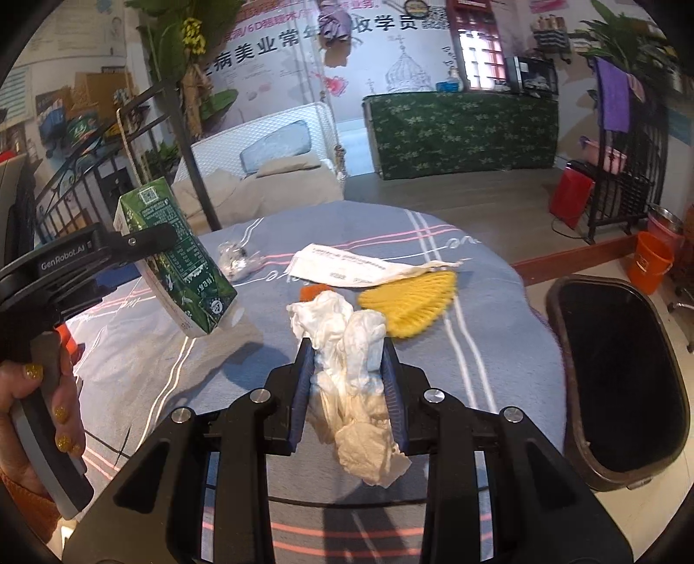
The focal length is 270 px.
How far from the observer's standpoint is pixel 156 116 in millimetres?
1746

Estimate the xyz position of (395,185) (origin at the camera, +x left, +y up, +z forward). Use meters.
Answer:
(-0.368, 0.758, 2.008)

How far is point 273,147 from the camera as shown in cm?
158.0

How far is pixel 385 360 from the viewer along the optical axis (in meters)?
0.10

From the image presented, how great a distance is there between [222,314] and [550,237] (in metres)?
1.51

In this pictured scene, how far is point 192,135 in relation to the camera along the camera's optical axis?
169.7 centimetres

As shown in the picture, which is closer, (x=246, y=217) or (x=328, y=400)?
(x=328, y=400)

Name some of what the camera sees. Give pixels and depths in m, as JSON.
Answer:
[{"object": "tissue", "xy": [351, 369], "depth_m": 0.107}]

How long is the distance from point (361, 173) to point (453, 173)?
2.915ft

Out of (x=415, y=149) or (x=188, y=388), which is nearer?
(x=188, y=388)

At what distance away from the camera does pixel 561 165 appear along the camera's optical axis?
6.060ft

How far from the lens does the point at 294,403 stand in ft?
0.25

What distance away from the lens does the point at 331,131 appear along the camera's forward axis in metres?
1.49

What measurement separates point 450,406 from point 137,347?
0.41 metres

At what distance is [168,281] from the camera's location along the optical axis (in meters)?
0.15

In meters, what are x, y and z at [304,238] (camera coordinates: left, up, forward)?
(0.074, 0.071, 0.435)

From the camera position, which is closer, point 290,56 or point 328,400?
point 328,400

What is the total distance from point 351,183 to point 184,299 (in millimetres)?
2295
